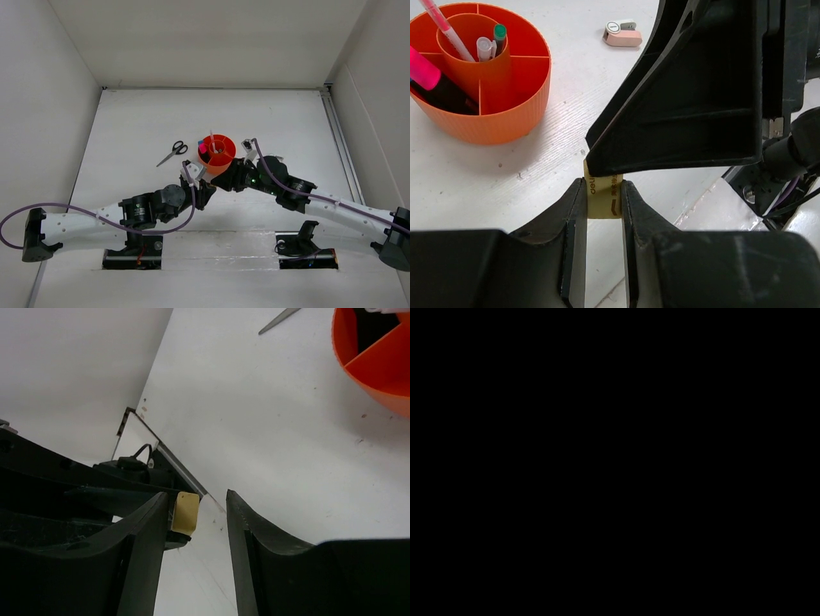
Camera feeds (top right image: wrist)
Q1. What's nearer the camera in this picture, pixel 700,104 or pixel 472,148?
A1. Pixel 700,104

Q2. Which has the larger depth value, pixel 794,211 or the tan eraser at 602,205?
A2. Pixel 794,211

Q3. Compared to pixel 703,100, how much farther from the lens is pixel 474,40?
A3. 0.153 metres

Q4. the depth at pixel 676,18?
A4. 0.134 metres

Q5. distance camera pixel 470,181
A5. 0.309 metres

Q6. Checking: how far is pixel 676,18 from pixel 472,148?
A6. 0.292 metres

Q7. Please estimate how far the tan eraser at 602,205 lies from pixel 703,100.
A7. 0.077 metres

